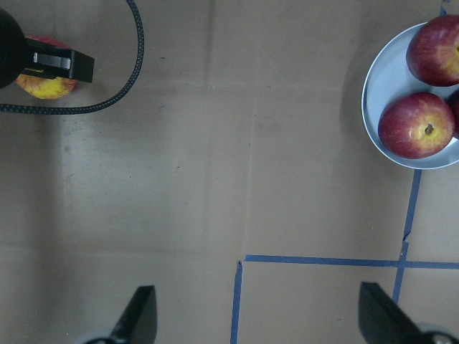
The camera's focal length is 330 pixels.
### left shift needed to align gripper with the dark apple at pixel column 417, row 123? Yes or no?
No

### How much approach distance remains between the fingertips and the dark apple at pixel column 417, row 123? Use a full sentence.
Projected onto the approach axis, the distance from the fingertips to the dark apple at pixel column 417, row 123 comes to 22.3 centimeters.

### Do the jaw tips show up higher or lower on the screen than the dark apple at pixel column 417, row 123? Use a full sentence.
In the photo, the jaw tips appear lower than the dark apple at pixel column 417, row 123.

